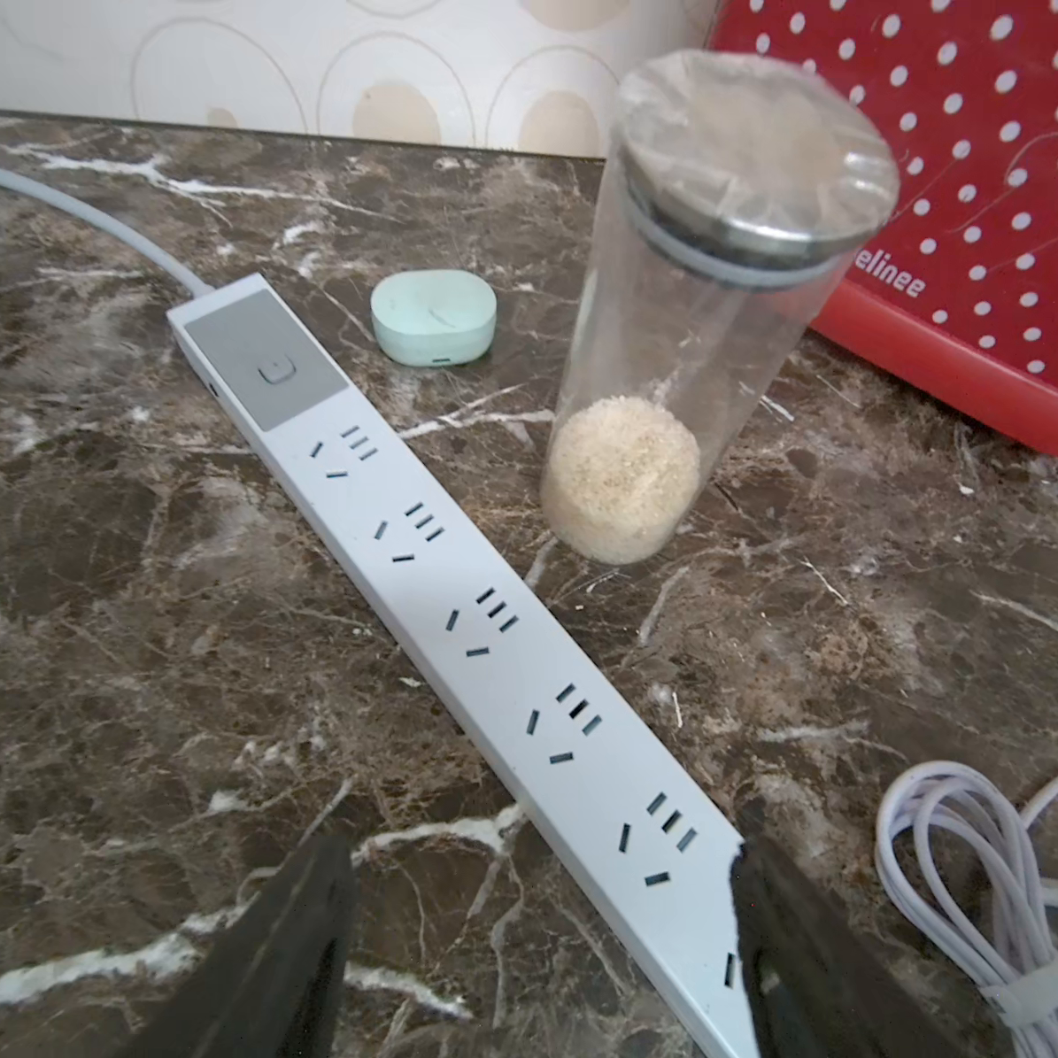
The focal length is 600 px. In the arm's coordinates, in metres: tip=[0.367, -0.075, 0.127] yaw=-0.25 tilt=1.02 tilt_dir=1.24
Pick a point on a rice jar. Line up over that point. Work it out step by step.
Rice jar: pixel (621, 480)
Spot straight below the gripper: (492, 891)
Error right in the picture ≈ 0.038 m
Error up in the picture ≈ 0.118 m
Picture right, in the arm's axes = (cos(yaw), sin(yaw)) = (cos(-0.25), sin(-0.25)) = (0.969, -0.247)
Picture up, in the arm's axes = (-sin(yaw), cos(yaw)) = (0.247, 0.969)
Move = error right × picture right + error up × picture up = 0.038 × (0.969, -0.247) + 0.118 × (0.247, 0.969) = (0.066, 0.105) m
Target = tip + move = (0.367, -0.075) + (0.066, 0.105) = (0.433, 0.030) m
Distance to move = √(0.066² + 0.105²) = 0.124 m
Lined up before moving (within 0.02 m)? 0.124 ≥ 0.02, so no
